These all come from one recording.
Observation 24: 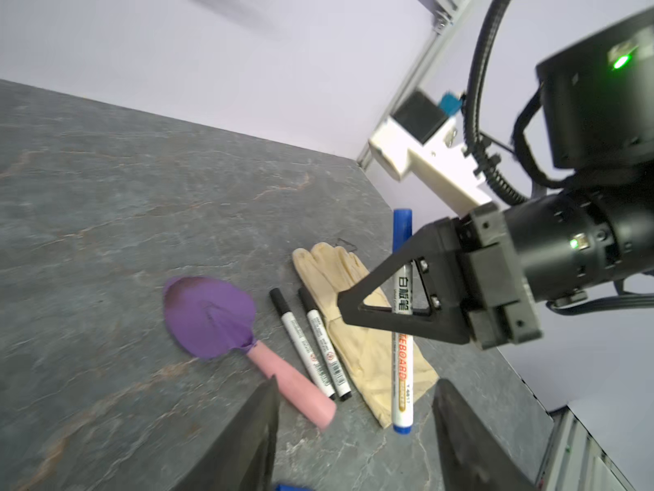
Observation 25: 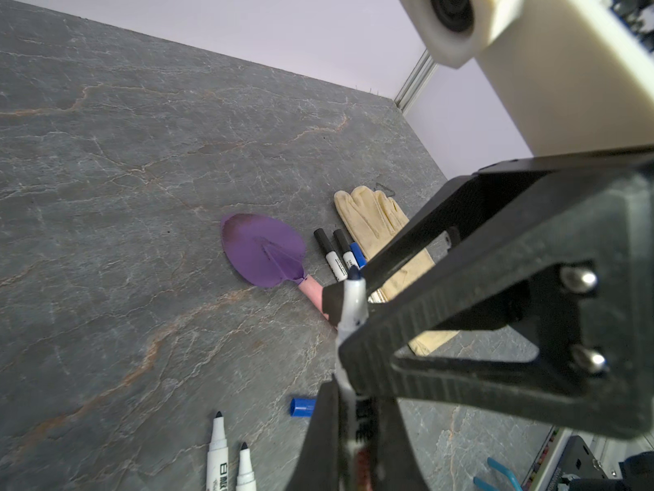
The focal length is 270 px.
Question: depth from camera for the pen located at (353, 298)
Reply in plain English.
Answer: Estimated at 91 mm.

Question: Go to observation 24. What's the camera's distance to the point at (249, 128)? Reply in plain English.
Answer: I'd estimate 585 mm.

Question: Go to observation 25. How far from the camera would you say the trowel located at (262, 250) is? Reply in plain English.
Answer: The depth is 291 mm.

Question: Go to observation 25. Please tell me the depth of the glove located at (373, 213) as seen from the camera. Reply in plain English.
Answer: Its depth is about 416 mm.

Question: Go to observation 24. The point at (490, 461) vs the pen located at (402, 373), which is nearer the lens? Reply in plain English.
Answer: The closer one is the point at (490, 461).

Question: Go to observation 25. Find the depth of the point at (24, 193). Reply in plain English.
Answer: 254 mm or so.

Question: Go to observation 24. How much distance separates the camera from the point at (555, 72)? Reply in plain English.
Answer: 133 mm from the camera.

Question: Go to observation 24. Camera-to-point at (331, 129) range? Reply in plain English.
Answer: 691 mm, roughly.

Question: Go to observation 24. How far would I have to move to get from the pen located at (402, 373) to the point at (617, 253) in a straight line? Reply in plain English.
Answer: About 128 mm.

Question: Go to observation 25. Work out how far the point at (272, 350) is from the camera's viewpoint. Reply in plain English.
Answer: Maybe 268 mm.

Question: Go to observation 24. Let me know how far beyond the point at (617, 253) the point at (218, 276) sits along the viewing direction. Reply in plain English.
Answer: Roughly 209 mm.

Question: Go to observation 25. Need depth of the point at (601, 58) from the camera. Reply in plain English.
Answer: I'd estimate 62 mm.

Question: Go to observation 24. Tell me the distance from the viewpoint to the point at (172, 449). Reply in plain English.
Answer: It's roughly 223 mm from the lens.

